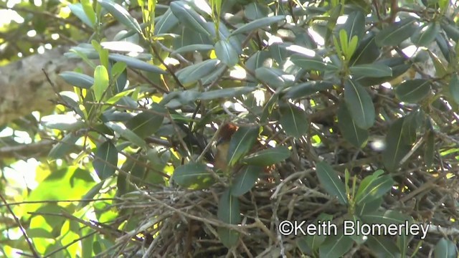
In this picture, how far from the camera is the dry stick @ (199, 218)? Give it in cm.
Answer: The depth is 149.7 centimeters.
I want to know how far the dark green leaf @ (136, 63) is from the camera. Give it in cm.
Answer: Somewhere near 158.3 centimeters.
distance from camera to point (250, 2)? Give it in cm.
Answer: About 172.6 centimeters from the camera.
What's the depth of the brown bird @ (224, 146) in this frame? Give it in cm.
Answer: Estimated at 169.2 centimeters.
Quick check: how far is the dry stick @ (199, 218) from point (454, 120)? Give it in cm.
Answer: About 43.7 centimeters, straight-line.
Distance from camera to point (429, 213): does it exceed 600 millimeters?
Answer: Yep
